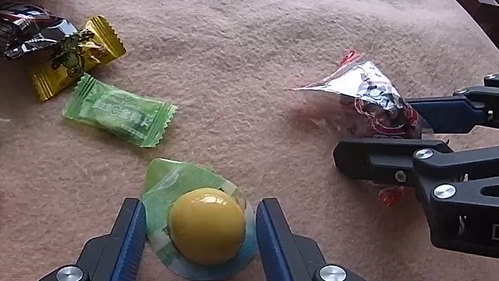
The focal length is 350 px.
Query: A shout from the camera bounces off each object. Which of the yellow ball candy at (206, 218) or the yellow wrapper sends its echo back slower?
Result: the yellow wrapper
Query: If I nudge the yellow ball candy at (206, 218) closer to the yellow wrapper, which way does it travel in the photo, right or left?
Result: left
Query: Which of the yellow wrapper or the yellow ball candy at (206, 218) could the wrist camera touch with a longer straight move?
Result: the yellow wrapper
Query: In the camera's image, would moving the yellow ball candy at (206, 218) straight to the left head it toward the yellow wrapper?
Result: yes
